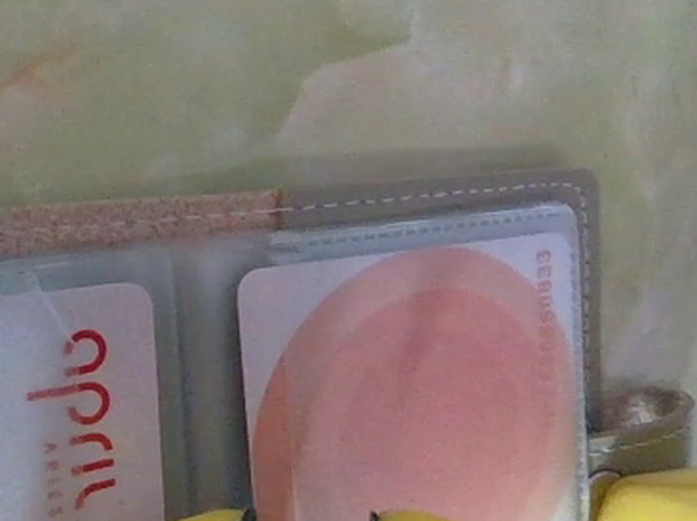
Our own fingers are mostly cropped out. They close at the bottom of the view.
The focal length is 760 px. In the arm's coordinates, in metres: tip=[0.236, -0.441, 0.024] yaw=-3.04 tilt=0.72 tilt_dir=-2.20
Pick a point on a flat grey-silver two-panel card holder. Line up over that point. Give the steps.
Flat grey-silver two-panel card holder: at (458, 201)
Spot straight below the gripper: (310, 500)
Gap right in the image ≈ 0.031 m
Gap up in the image ≈ 0.040 m
Image right, in the arm's axes = (cos(yaw), sin(yaw)) = (cos(-3.04), sin(-3.04)) = (-0.995, -0.101)
Image up, in the arm's axes = (-sin(yaw), cos(yaw)) = (0.101, -0.995)
Move = gap right × image right + gap up × image up = 0.031 × (-0.995, -0.101) + 0.040 × (0.101, -0.995) = (-0.027, -0.043) m
Goal = tip + move = (0.236, -0.441) + (-0.027, -0.043) = (0.209, -0.484) m
Distance to move = √((-0.027)² + (-0.043)²) = 0.051 m
Lined up before moving (within 0.02 m)? 0.051 ≥ 0.02, so no
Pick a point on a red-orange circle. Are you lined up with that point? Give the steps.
Red-orange circle: at (410, 381)
Spot straight below the gripper: (310, 500)
Gap right in the image ≈ 0.015 m
Gap up in the image ≈ 0.015 m
Image right, in the arm's axes = (cos(yaw), sin(yaw)) = (cos(-3.04), sin(-3.04)) = (-0.995, -0.101)
Image up, in the arm's axes = (-sin(yaw), cos(yaw)) = (0.101, -0.995)
Move = gap right × image right + gap up × image up = 0.015 × (-0.995, -0.101) + 0.015 × (0.101, -0.995) = (-0.013, -0.016) m
Goal = tip + move = (0.236, -0.441) + (-0.013, -0.016) = (0.223, -0.457) m
Distance to move = √((-0.013)² + (-0.016)²) = 0.021 m
Lined up (within 0.02 m)? 0.021 ≥ 0.02, so no
